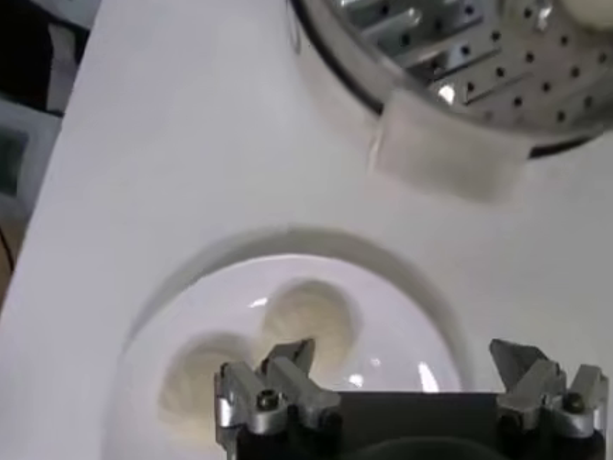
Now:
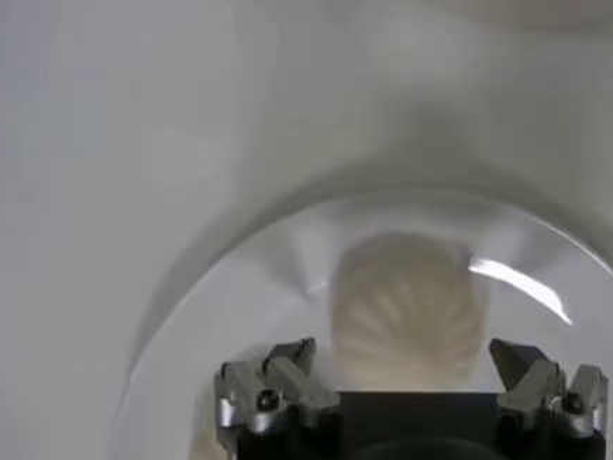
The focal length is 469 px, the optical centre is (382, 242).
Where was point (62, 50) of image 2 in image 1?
[130, 134]
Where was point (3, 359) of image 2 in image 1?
[49, 314]
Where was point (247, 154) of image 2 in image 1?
[230, 217]
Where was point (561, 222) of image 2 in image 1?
[413, 293]
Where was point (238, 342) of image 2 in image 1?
[201, 330]
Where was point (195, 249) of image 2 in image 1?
[185, 268]
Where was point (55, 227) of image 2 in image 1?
[101, 239]
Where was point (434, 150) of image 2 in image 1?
[344, 236]
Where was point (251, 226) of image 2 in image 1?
[223, 261]
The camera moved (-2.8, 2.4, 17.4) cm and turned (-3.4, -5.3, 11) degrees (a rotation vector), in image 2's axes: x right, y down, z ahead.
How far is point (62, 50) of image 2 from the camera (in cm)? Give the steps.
Match in image 1: (130, 134)
Lens distortion: small
Corrected for the turn = (130, 134) rotated by (3.4, 5.3, -11) degrees = (163, 155)
Parallax in y = 155 - 50 = 105 px
Pixels from centre = 155 - 242 = -87 px
Depth = (focal length · move down - pixels from centre · move ahead) / parallax = (469 · 2.4 - (-87) · 17.4) / 105 = (1125.6 - (-1513.8)) / 105 = 2639.4 / 105 = 25.1 cm
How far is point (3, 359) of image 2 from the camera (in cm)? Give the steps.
Match in image 1: (49, 314)
Lens distortion: small
Corrected for the turn = (49, 314) rotated by (3.4, 5.3, -11) degrees = (129, 337)
Parallax in x = 129 - 3 = 126 px
Pixels from centre = 129 - 382 = -253 px
Depth = (focal length · move right - pixels from centre · move ahead) / parallax = (469 · (-2.8) - (-253) · 17.4) / 126 = (-1313.2 - (-4402.2)) / 126 = 3089 / 126 = 24.5 cm
